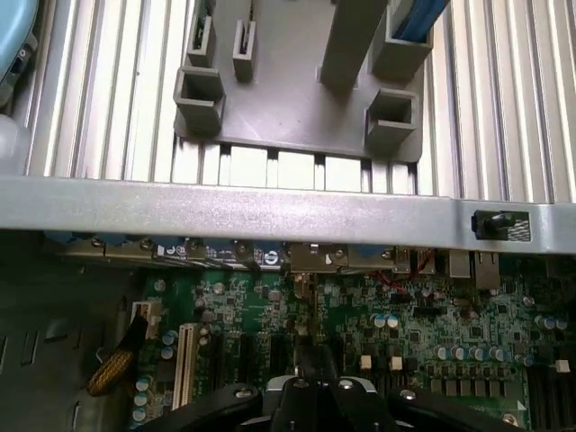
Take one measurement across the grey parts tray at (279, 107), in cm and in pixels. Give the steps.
Physical size ~ 20.4 cm
Edges: (186, 60), (422, 84)
Apparent size = sqrt((422 - 186)**2 + (84 - 60)**2) = 237 px
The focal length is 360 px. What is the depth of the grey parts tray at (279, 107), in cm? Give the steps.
Depth = focal length * physical size / apparent size = 360 * 20.4 / 237 = 31.0 cm
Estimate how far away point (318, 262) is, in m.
0.151
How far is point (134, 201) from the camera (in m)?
0.108
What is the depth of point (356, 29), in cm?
23.7
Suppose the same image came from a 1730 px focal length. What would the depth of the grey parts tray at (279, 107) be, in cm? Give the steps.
Depth = focal length * physical size / apparent size = 1730 * 20.4 / 237 = 148.9 cm
